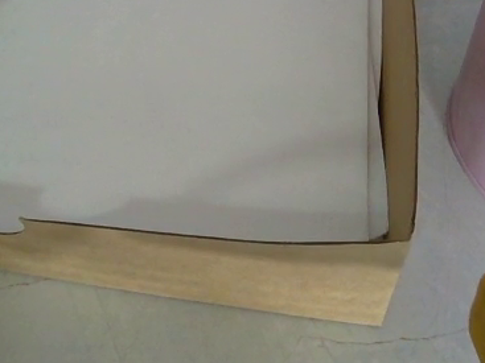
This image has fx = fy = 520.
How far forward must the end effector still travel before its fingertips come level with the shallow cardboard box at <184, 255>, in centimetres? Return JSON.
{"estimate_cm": 3.0}
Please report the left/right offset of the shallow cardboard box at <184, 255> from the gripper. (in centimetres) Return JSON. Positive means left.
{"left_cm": 0.6}
